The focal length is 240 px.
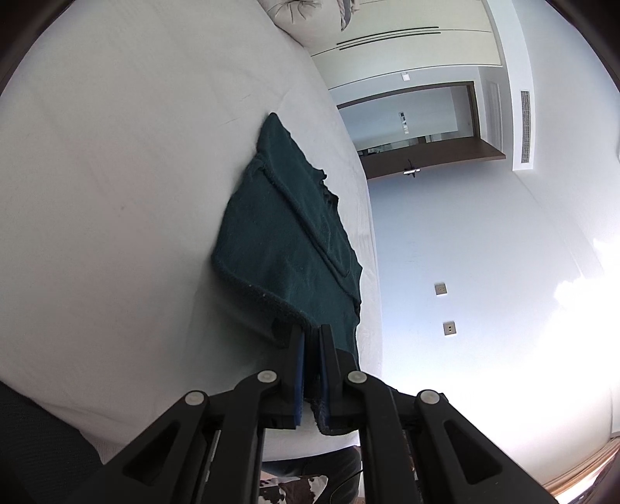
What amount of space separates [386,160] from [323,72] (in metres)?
1.26

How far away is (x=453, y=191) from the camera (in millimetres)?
2082

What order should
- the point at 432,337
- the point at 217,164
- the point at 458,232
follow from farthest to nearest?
the point at 458,232
the point at 432,337
the point at 217,164

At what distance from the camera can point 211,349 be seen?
7.69 inches

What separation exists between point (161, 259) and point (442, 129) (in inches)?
177.59

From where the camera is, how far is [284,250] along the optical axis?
1.129 ft

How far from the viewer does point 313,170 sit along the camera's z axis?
0.53 meters

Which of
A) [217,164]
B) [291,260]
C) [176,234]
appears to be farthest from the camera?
[291,260]

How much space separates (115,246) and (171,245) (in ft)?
0.18

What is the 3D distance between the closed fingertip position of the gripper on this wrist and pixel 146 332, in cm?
11.9

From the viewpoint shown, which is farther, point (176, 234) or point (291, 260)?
point (291, 260)

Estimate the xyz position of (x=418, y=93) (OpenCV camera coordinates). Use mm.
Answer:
(1595, -2600, 2573)

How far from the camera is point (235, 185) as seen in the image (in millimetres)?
273

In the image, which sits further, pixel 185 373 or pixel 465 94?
pixel 465 94

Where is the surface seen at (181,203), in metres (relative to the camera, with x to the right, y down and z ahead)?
(-0.118, -0.060, 0.189)

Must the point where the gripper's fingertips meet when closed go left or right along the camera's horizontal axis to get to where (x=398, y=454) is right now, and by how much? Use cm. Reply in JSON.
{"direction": "right", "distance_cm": 2.2}

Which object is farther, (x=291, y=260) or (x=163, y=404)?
(x=291, y=260)

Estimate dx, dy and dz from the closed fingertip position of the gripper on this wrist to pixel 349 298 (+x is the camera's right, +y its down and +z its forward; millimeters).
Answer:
(98, 41, 464)

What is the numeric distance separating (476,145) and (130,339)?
3.22 meters

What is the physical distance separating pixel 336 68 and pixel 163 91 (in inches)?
90.28

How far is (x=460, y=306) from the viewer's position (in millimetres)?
1526

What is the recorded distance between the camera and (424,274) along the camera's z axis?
1806 millimetres

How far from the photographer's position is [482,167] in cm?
205.0

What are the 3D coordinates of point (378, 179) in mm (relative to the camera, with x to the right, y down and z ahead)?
(734, -961, 2388)

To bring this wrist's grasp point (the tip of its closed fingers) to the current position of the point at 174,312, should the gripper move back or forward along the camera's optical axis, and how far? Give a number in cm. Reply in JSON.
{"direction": "forward", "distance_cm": 3.7}

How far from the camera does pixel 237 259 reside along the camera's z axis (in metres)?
0.25

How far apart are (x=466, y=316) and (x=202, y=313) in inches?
70.78
